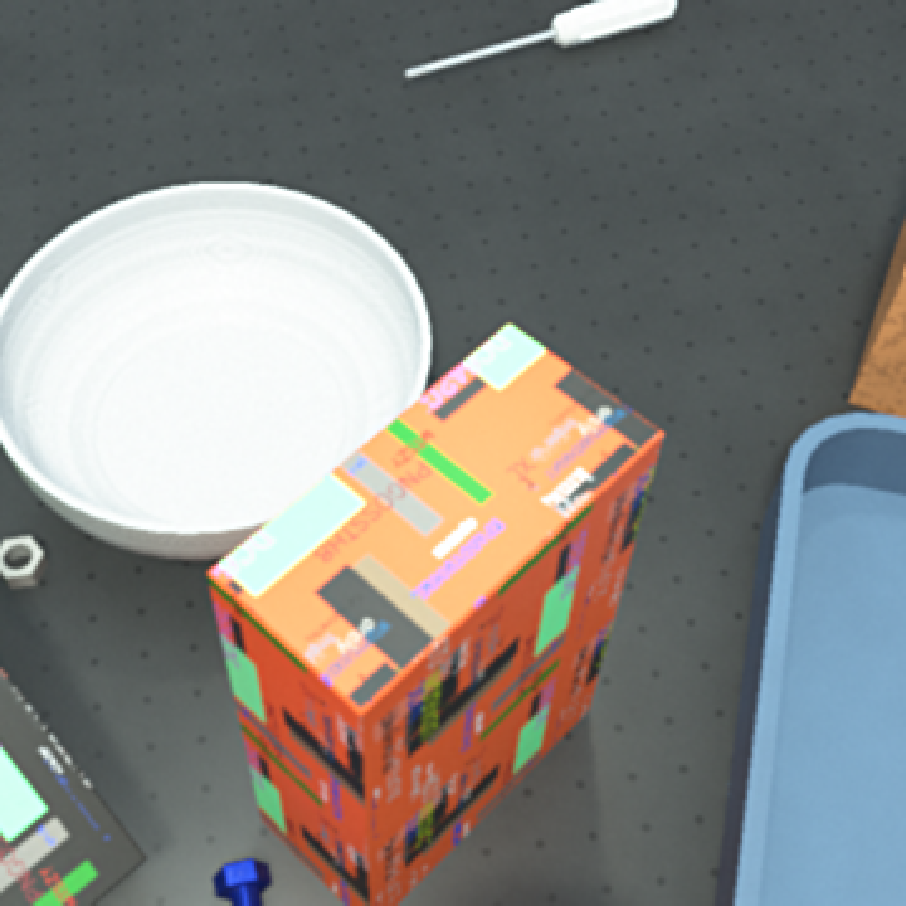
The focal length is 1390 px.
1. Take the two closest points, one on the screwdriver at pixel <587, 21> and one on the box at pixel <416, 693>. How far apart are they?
0.281 m
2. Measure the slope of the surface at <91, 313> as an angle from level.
50°
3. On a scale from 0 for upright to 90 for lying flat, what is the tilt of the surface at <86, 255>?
9°
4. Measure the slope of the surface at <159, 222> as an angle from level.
81°
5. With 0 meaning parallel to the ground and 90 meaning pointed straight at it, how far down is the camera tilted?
55°
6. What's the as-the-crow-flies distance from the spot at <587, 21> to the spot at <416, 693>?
0.437 m
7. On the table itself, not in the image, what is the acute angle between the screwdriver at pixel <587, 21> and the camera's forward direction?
64°
